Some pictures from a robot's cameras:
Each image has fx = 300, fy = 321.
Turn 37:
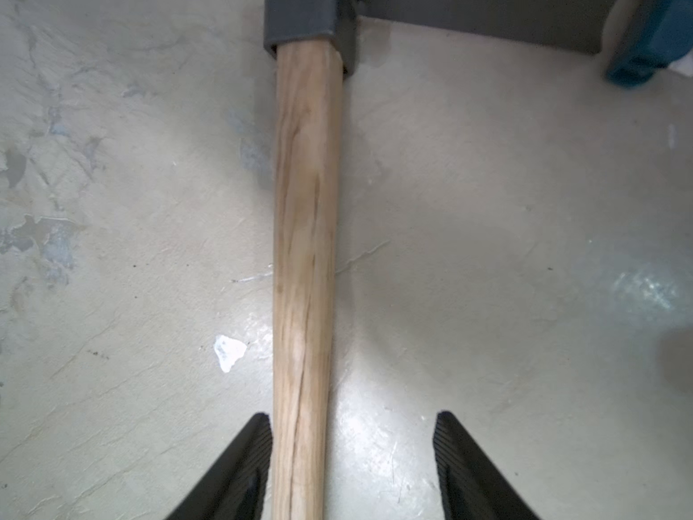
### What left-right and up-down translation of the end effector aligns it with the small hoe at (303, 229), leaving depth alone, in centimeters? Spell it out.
Left by two centimetres; up by four centimetres

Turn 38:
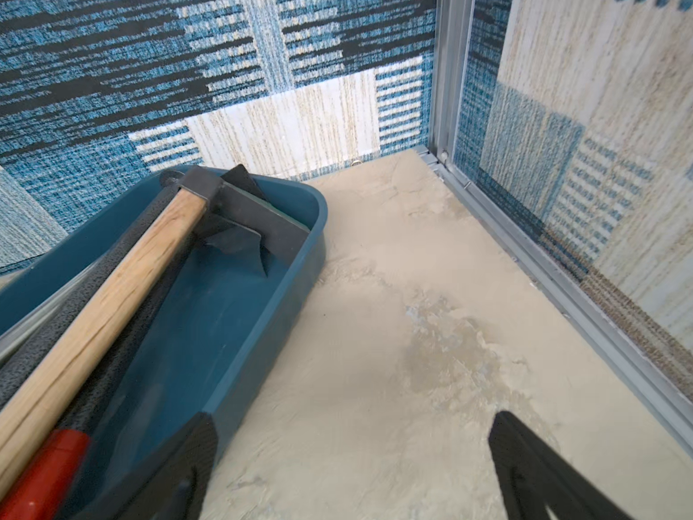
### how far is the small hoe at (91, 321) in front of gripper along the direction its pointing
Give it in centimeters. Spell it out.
Nine centimetres

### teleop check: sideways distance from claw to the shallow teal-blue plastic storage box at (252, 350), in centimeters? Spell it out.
Left by seven centimetres

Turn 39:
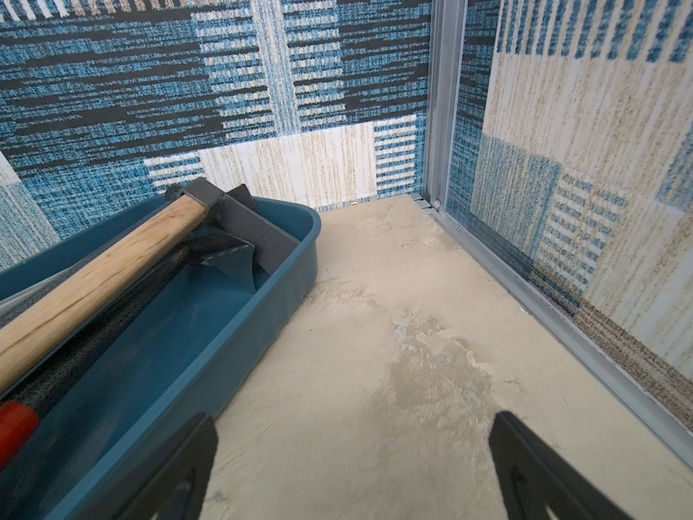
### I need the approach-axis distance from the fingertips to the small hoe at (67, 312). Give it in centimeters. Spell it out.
Eight centimetres

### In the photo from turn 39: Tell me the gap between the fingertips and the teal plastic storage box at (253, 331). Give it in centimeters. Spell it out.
Fifteen centimetres

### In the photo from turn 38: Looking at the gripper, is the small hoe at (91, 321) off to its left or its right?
Left

